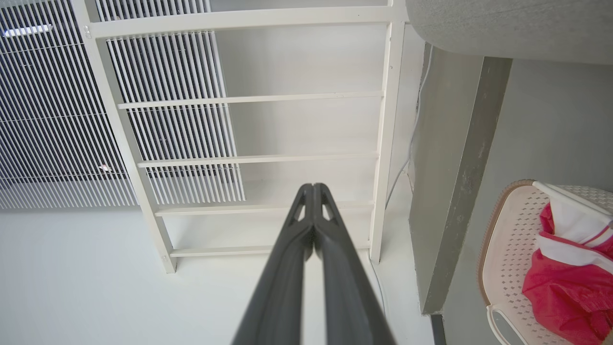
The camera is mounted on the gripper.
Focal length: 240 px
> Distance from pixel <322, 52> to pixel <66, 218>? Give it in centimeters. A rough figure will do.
around 141 cm
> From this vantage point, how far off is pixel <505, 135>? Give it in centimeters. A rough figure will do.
around 56 cm
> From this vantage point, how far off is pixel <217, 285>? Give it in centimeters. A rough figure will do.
around 94 cm
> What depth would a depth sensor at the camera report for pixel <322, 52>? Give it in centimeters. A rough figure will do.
around 88 cm
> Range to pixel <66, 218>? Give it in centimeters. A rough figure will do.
around 107 cm
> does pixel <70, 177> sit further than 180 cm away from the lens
no
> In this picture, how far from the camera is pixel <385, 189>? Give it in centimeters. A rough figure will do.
around 81 cm
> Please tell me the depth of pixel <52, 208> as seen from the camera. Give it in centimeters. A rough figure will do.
around 108 cm
